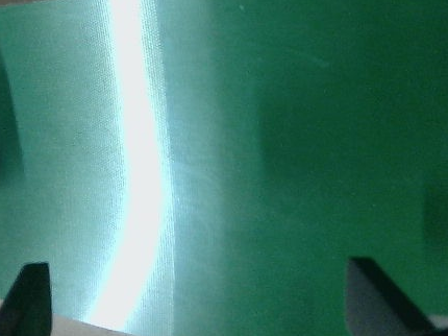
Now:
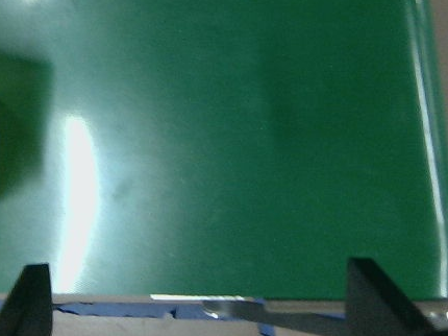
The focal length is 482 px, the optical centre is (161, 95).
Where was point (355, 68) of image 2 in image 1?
out of view
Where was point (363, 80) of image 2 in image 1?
out of view
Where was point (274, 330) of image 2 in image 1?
out of view
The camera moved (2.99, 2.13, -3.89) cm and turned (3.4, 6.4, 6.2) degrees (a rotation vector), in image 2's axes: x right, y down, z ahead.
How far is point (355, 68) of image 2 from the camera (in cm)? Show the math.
Match in image 1: out of view, so can't triangulate
Depth ≈ 17.9 cm
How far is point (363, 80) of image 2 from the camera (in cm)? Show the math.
Match in image 1: out of view, so can't triangulate
Depth ≈ 17.9 cm
